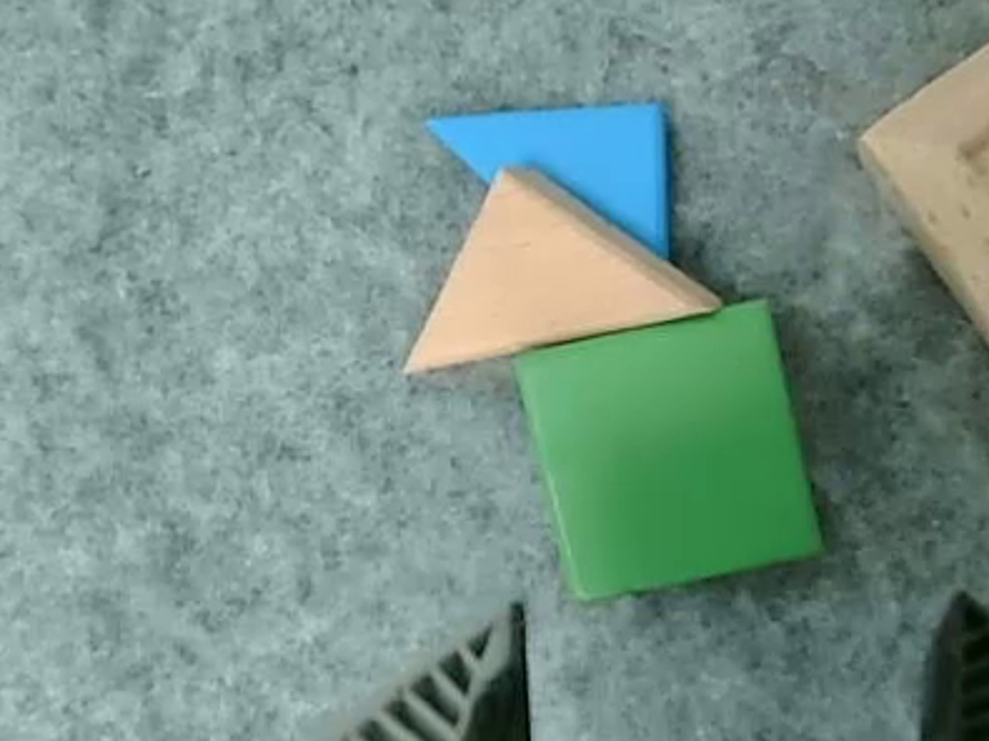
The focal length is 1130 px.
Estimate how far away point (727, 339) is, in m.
0.136
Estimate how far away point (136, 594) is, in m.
0.160
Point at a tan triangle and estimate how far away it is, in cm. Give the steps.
Pixel: (542, 274)
Opposite edges: (528, 171), (563, 340)
Apparent size = sqrt((563 - 528)^2 + (340 - 171)^2) = 173 px
Physical size: about 2.1 cm
Distance from the camera = focal length * physical size / apparent size = 1130 * 2.1 / 173 = 13.7 cm
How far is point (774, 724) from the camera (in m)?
0.147
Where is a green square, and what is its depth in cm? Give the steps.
Pixel: (664, 429)
Opposite edges: (640, 329), (696, 576)
Apparent size = sqrt((696 - 640)^2 + (576 - 329)^2) = 253 px
Physical size: about 3.1 cm
Distance from the camera = focal length * physical size / apparent size = 1130 * 3.1 / 253 = 13.8 cm
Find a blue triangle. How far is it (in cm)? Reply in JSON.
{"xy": [604, 153], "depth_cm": 14.5}
